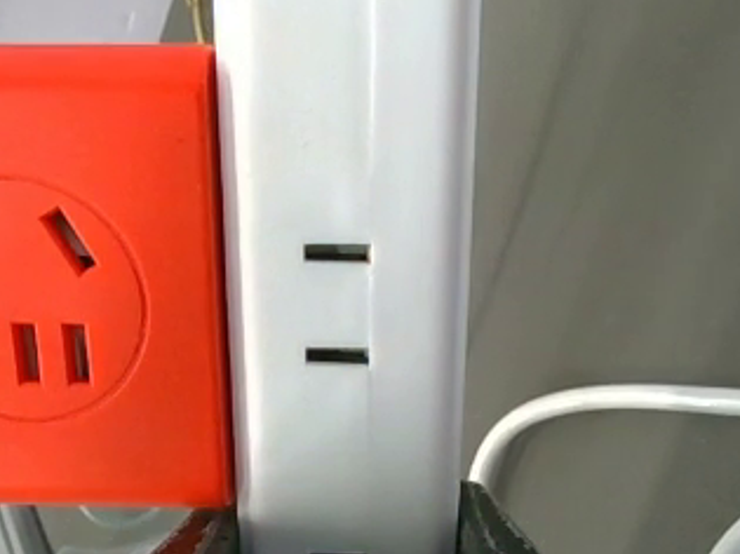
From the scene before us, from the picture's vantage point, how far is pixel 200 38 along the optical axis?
596mm

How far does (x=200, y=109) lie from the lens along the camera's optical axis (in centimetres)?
11.2

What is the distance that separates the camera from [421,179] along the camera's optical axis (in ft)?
0.36

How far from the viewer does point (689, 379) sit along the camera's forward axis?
0.814 feet

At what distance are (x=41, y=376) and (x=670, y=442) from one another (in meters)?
0.18

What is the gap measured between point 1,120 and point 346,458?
5.9 cm

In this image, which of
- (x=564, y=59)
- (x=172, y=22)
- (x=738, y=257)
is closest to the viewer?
(x=738, y=257)

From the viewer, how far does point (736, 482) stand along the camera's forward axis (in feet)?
0.75

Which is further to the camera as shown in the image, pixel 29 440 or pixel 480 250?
pixel 480 250

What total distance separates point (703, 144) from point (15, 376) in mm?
207

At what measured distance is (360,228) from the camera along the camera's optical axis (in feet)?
0.36

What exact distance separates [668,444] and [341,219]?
17.0cm

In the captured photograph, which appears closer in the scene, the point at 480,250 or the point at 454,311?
the point at 454,311

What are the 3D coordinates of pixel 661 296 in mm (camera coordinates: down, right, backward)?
(6, 83, -263)

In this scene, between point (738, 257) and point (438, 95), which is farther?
point (738, 257)

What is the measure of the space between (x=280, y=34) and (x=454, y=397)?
0.05 meters

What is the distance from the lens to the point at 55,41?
70.4 cm

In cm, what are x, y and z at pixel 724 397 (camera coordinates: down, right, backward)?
(3.1, 9.1, -23.3)

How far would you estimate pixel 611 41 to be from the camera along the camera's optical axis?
303mm

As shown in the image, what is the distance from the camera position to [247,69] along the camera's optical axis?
107 millimetres

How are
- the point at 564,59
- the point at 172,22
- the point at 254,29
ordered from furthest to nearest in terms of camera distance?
the point at 172,22, the point at 564,59, the point at 254,29

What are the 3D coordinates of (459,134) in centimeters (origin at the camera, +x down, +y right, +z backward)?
(-1.6, 1.0, -11.0)

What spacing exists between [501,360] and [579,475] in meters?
0.05
